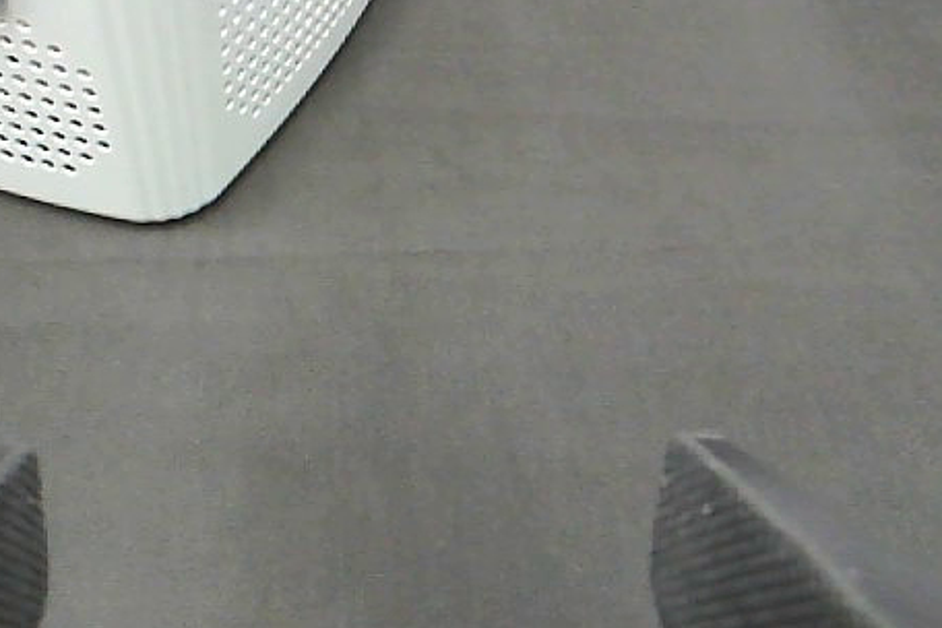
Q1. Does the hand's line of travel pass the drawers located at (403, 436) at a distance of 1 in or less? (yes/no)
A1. Not found

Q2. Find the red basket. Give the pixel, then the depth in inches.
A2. Not visible

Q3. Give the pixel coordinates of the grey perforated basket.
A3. (124, 40)

